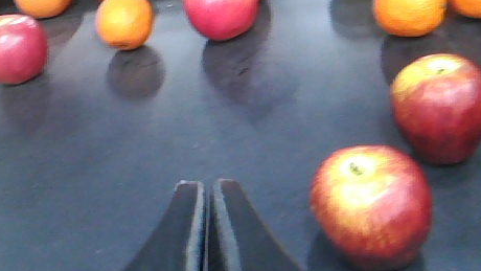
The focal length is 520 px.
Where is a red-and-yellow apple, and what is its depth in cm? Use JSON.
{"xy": [441, 96], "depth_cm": 38.6}
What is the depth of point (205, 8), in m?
0.640
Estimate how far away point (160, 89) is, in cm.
61.8
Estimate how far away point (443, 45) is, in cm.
56.9
